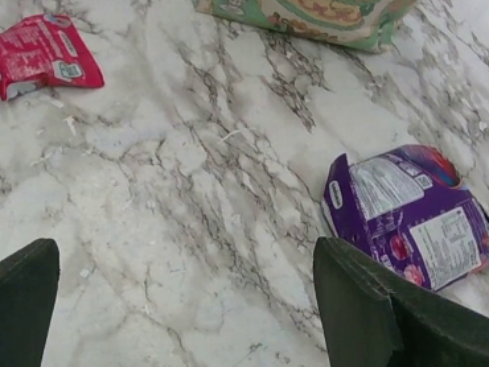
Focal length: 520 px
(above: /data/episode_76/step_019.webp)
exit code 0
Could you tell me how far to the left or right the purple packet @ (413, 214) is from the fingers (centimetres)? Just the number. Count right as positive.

16.2

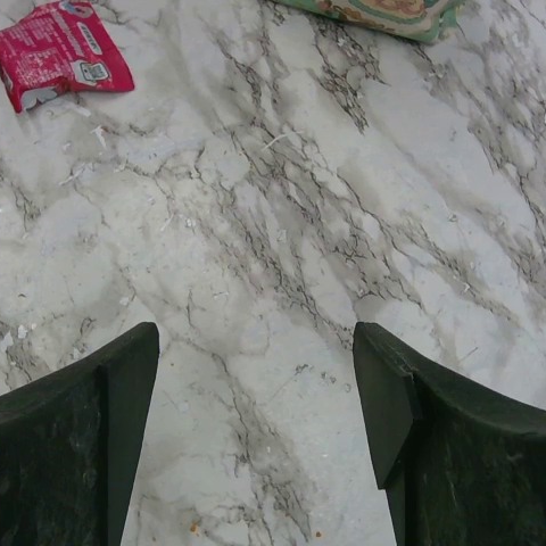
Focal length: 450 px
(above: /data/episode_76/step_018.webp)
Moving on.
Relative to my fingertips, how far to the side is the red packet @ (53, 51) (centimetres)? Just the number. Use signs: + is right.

-15.3

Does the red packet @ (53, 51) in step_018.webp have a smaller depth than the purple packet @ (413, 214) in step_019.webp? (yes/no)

yes

